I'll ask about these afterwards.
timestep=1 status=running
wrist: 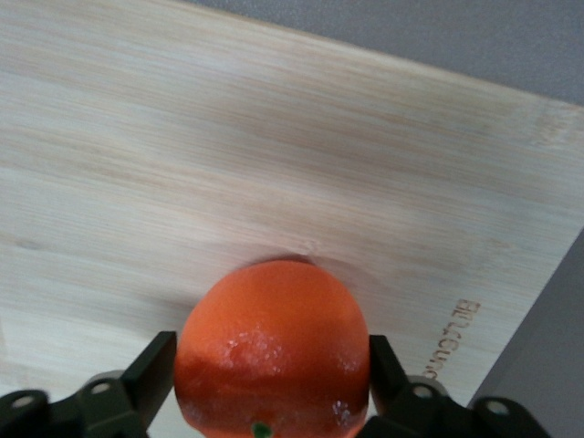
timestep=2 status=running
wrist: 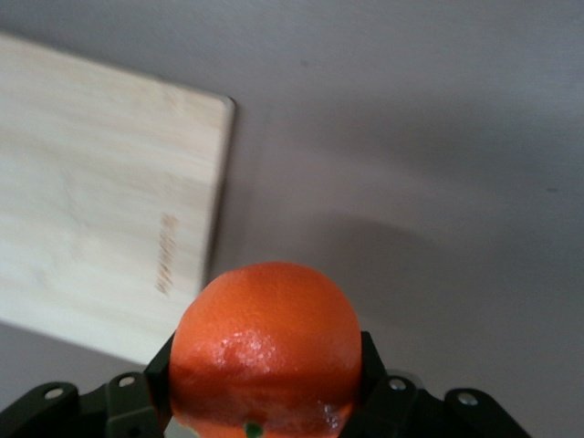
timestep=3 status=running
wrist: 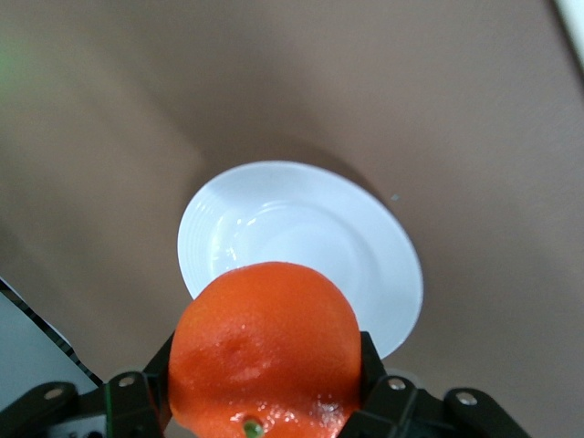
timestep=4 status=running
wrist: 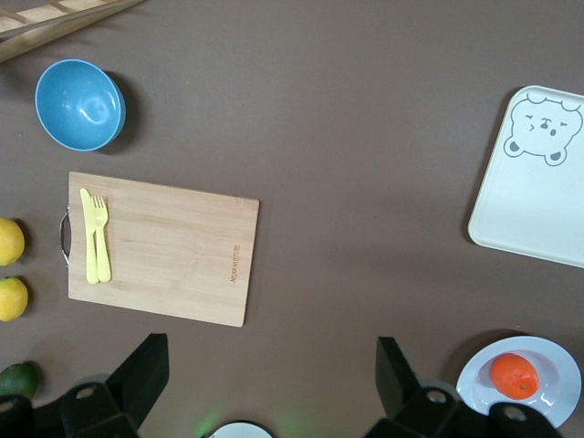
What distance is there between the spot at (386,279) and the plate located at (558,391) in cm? Approximately 38.0 cm.
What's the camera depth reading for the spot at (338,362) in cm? Approximately 67.3 cm.
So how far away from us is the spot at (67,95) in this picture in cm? Approximately 56.0 cm.
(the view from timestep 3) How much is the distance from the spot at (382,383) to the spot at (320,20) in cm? Approximately 22.6 cm.
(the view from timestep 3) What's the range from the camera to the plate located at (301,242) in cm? Approximately 31.4 cm.
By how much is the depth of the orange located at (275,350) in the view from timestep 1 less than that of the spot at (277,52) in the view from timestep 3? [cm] 14.1 cm.
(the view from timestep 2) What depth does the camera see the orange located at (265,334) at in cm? Approximately 11.5 cm.
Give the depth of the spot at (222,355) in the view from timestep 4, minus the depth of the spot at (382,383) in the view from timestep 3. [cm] 56.7 cm.
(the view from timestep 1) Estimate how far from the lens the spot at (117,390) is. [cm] Approximately 10.6 cm.
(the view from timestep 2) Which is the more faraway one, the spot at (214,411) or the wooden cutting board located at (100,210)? The wooden cutting board located at (100,210).
